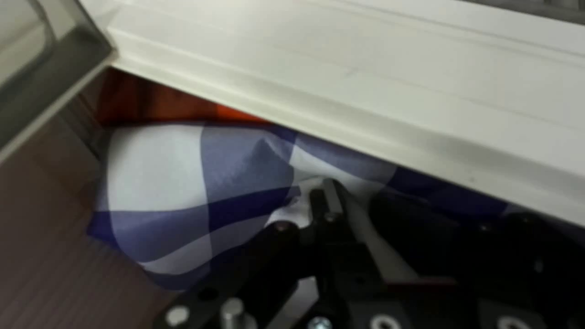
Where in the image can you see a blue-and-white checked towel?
(x=158, y=169)

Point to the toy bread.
can't see any toy bread

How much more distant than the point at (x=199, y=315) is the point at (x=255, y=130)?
approximately 8 cm

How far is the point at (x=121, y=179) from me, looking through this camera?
approximately 17 cm

